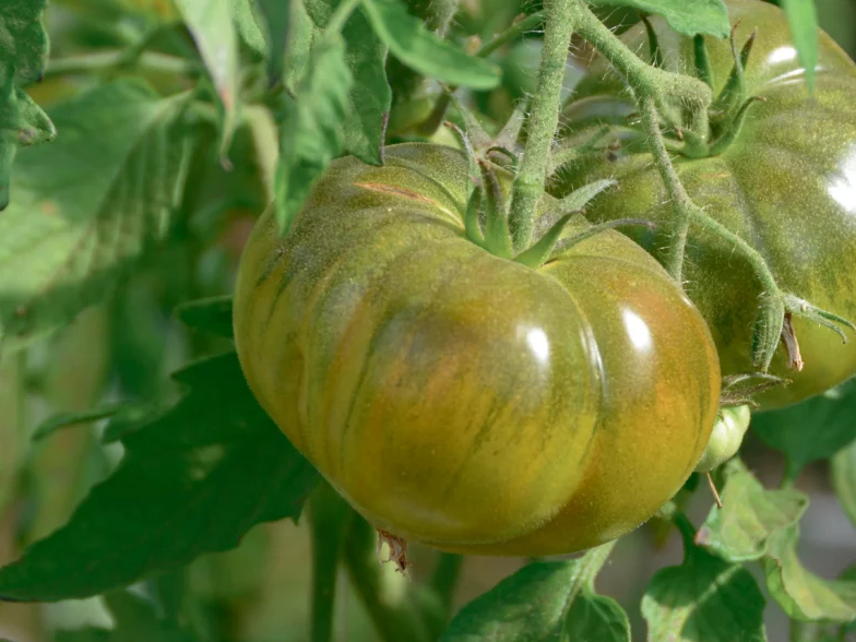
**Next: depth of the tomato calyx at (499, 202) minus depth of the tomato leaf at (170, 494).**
-9.6 cm

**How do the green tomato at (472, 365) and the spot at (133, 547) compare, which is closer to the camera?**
The green tomato at (472, 365)

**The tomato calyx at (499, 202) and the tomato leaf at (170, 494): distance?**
13.7 cm

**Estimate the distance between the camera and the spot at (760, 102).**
45.1 cm

